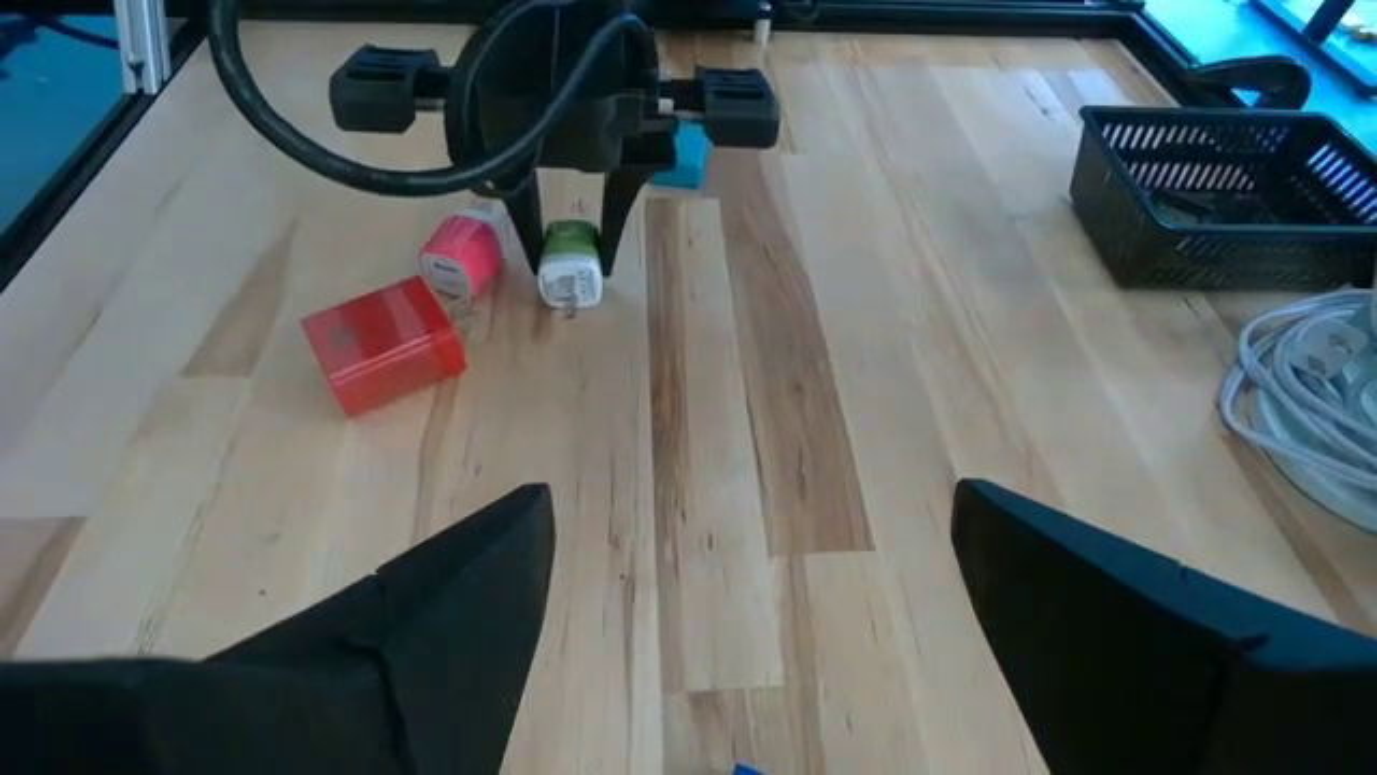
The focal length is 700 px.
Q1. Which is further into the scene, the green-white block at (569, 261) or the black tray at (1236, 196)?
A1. The black tray.

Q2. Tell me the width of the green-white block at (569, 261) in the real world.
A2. 3.0cm.

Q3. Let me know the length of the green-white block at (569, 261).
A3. 4.5cm.

